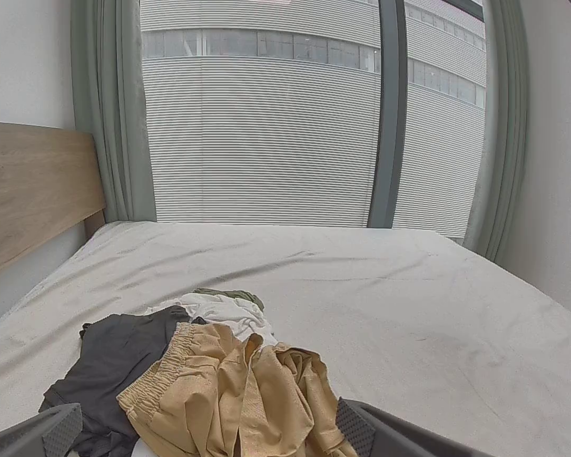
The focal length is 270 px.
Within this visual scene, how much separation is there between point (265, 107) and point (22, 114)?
45.62 inches

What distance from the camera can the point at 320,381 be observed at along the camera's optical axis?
13.93 inches

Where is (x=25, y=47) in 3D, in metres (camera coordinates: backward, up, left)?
(-0.597, 0.709, 0.842)

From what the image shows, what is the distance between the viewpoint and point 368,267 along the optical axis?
994 millimetres

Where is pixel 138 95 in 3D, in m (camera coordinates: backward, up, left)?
(-1.103, 0.655, 0.643)

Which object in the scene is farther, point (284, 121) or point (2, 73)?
point (284, 121)

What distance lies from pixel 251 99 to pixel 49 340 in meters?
1.437

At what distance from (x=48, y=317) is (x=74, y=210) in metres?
0.604

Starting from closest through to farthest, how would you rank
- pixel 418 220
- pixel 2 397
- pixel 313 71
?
1. pixel 2 397
2. pixel 313 71
3. pixel 418 220

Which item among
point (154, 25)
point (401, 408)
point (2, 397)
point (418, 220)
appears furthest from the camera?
point (418, 220)

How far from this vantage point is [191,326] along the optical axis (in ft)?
1.284

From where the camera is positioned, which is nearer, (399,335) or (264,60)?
(399,335)

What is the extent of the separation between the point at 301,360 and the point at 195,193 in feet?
4.108

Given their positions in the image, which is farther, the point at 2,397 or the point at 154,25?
the point at 154,25

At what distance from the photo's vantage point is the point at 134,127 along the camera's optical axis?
44.59 inches

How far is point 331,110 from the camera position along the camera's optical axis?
1580mm

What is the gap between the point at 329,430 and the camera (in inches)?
11.50

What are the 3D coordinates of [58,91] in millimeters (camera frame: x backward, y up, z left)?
(-875, 657, 932)

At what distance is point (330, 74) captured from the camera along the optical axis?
1.526 m

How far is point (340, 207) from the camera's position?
172.7cm

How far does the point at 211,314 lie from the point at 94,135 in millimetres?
1169

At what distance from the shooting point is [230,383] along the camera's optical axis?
12.50 inches

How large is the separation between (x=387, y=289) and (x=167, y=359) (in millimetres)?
710
